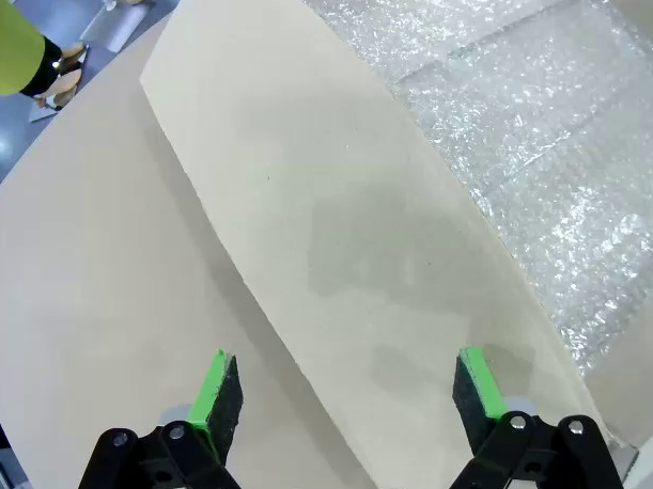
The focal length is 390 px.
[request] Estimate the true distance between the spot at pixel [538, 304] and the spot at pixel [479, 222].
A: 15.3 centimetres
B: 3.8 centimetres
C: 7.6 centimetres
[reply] B
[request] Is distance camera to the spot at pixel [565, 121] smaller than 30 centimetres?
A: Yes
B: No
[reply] A
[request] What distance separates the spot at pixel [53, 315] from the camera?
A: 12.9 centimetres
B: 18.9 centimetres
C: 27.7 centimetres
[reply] C
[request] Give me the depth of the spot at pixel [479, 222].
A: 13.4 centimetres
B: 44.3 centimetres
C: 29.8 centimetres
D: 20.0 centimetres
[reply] A
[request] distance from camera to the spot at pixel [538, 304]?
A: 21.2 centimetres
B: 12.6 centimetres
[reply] B
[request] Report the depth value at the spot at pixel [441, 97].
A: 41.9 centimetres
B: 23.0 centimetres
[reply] B
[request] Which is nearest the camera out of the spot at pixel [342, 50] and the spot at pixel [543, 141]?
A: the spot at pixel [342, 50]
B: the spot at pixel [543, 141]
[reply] A
